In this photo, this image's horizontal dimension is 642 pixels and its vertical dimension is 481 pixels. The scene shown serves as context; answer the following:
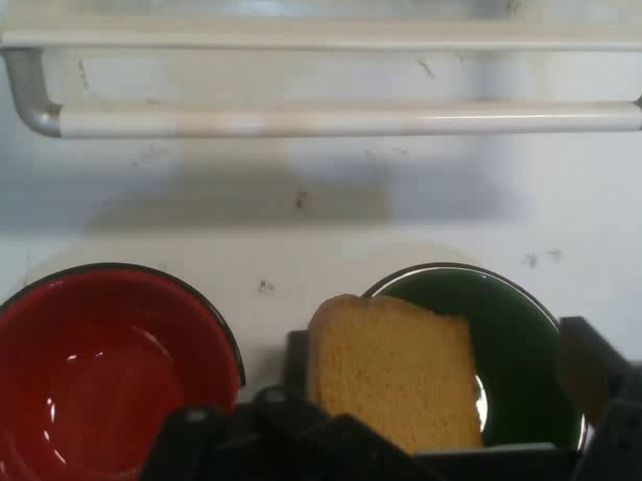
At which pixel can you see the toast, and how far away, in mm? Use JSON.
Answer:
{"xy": [397, 371], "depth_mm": 344}

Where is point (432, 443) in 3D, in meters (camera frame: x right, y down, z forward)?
(0.058, 0.105, 0.328)

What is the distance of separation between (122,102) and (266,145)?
11.4 cm

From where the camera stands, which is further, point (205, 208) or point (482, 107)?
point (205, 208)

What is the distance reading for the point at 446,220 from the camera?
0.478 meters

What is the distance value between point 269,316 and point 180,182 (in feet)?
0.396

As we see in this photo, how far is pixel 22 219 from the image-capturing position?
438mm

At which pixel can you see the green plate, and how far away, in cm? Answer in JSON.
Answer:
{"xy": [516, 336], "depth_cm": 40.9}

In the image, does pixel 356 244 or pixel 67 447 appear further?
pixel 356 244

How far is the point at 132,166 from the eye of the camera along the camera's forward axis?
18.19 inches

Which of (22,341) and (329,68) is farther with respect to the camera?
(329,68)

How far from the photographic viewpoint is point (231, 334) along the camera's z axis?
14.32 inches

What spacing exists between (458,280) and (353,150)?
0.147 meters

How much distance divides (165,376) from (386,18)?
0.347m

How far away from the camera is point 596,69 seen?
1.804 ft

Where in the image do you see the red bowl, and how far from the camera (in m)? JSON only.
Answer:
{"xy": [99, 378], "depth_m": 0.399}

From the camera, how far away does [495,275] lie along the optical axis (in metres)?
0.397

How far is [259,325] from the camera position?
1.413 ft

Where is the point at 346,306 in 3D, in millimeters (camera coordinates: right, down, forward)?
(14, 36, 347)

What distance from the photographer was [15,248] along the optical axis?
429mm
